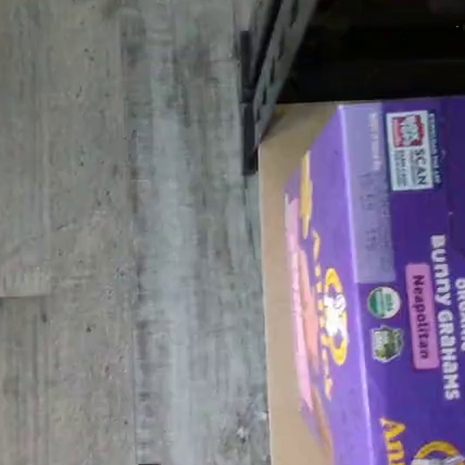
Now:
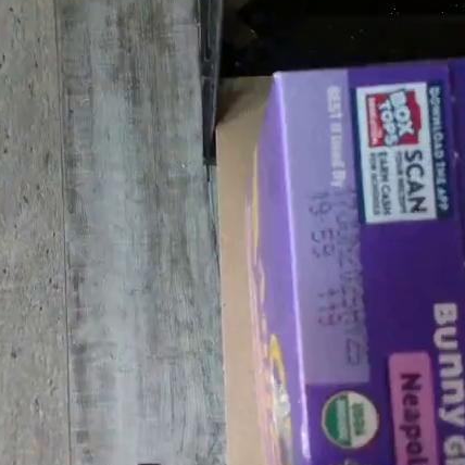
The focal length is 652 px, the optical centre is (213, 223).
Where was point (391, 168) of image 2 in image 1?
[407, 159]
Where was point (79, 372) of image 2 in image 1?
[142, 343]
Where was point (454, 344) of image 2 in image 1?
[443, 259]
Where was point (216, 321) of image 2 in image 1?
[253, 301]
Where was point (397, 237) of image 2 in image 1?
[410, 198]
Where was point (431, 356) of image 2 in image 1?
[430, 266]
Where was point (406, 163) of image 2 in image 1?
[415, 156]
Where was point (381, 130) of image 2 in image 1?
[401, 138]
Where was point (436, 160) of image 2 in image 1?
[432, 154]
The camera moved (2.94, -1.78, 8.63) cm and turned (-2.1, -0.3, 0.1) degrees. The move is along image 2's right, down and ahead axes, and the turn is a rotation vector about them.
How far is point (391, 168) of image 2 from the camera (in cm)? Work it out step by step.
In image 1: (407, 159)
Lens distortion: small
With the camera's turn undone = (407, 159) rotated by (2.1, 0.3, -0.1) degrees = (411, 134)
Shift in y = 134 - 168 = -34 px
Pixels from centre = 134 - 223 = -89 px
Depth = (focal length * move down - pixels from centre * move ahead) / shift = (652 * (-1.78) - (-89) * 8.63) / (-34) = (-1160.56 - (-768.07)) / (-34) = -392.49 / (-34) = 11.5 cm
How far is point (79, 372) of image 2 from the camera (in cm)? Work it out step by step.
In image 1: (142, 343)
Lens distortion: small
With the camera's turn undone = (142, 343) rotated by (2.1, 0.3, -0.1) degrees = (146, 319)
Shift in x = 146 - 79 = 67 px
Pixels from centre = 146 - 213 = -67 px
Depth = (focal length * move right - pixels from centre * move ahead) / shift = (652 * 2.94 - (-67) * 8.63) / 67 = (1916.88 - (-578.21)) / 67 = 2495.09 / 67 = 37.2 cm
